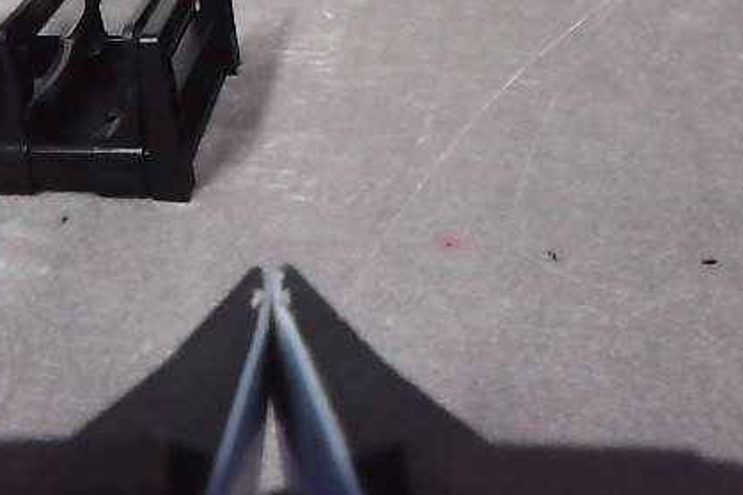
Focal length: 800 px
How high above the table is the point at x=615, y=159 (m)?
0.000

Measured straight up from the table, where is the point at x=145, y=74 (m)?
0.061

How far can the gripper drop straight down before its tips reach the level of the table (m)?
0.116

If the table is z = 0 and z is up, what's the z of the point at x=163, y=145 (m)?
0.027

